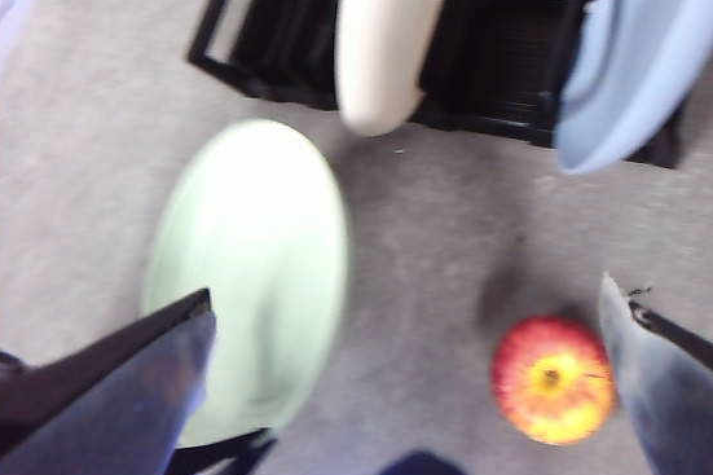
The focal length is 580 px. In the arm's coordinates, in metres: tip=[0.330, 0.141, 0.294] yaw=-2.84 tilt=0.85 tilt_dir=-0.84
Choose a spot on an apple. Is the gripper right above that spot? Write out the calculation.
Apple: at (553, 388)
Going straight down, the gripper lands at: (578, 376)
Gap right in the picture ≈ -0.015 m
Gap up in the picture ≈ -0.007 m
Picture right, in the arm's axes = (cos(yaw), sin(yaw)) = (cos(-2.84), sin(-2.84)) = (-0.955, -0.297)
Picture up, in the arm's axes = (-sin(yaw), cos(yaw)) = (0.297, -0.955)
Move = gap right × picture right + gap up × picture up = -0.015 × (-0.955, -0.297) + (-0.007) × (0.297, -0.955) = (0.012, 0.011) m
Goal = tip + move = (0.330, 0.141) + (0.012, 0.011) = (0.342, 0.152) m
Distance to move = √(0.012² + 0.011²) = 0.016 m
Lined up (within 0.02 m)? 0.016 < 0.02, so yes
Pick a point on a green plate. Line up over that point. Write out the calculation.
Green plate: at (254, 225)
Going straight down, the gripper lands at: (578, 376)
Gap right in the picture ≈ -0.204 m
Gap up in the picture ≈ 0.100 m
Picture right, in the arm's axes = (cos(yaw), sin(yaw)) = (cos(-2.84), sin(-2.84)) = (-0.955, -0.297)
Picture up, in the arm's axes = (-sin(yaw), cos(yaw)) = (0.297, -0.955)
Move = gap right × picture right + gap up × picture up = -0.204 × (-0.955, -0.297) + 0.100 × (0.297, -0.955) = (0.225, -0.035) m
Goal = tip + move = (0.330, 0.141) + (0.225, -0.035) = (0.555, 0.106) m
Distance to move = √(0.225² + (-0.035)²) = 0.228 m
Lined up before the move (within 0.02 m)? 0.228 ≥ 0.02, so no
